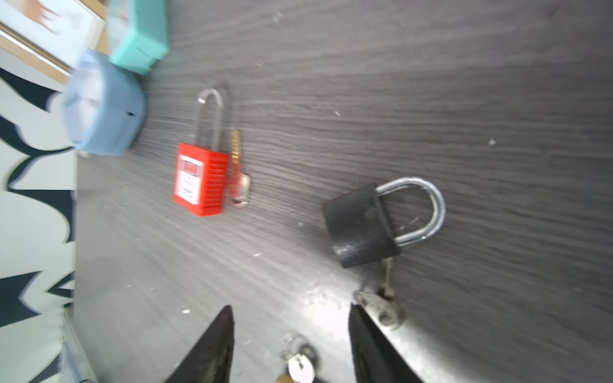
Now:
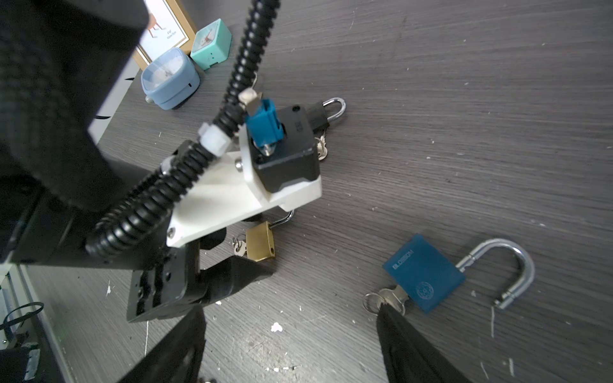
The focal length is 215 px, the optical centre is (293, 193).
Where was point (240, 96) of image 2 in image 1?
moved
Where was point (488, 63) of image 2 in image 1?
out of view
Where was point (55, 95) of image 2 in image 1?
moved
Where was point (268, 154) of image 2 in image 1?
moved
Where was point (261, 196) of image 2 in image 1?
moved
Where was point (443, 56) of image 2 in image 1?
out of view
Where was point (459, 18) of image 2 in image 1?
out of view
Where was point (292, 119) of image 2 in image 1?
moved
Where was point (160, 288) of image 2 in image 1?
moved
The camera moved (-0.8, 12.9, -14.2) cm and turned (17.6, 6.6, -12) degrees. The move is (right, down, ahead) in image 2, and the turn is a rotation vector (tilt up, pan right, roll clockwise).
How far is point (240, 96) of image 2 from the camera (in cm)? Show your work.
In image 1: it moved, so can't triangulate
Depth by eye ≈ 8.0 cm
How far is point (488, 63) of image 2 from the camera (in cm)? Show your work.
In image 1: out of view, so can't triangulate
Depth by eye ≈ 18.5 cm
